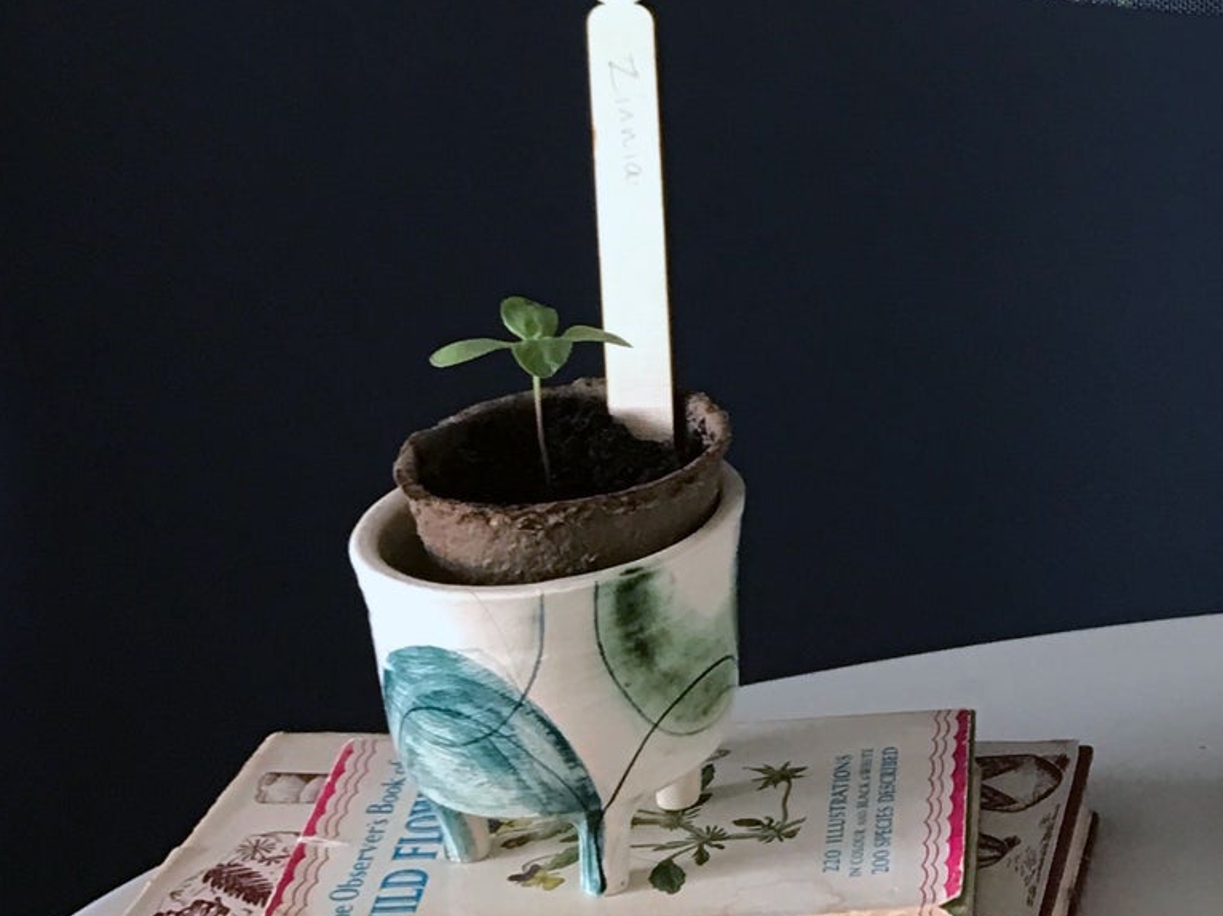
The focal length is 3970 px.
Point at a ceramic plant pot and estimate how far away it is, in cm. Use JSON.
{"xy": [554, 680], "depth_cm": 81.8}
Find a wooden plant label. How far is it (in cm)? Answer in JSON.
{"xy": [631, 185], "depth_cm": 85.7}
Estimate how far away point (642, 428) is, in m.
0.87
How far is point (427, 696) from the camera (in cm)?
81.9
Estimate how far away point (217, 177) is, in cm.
115.9
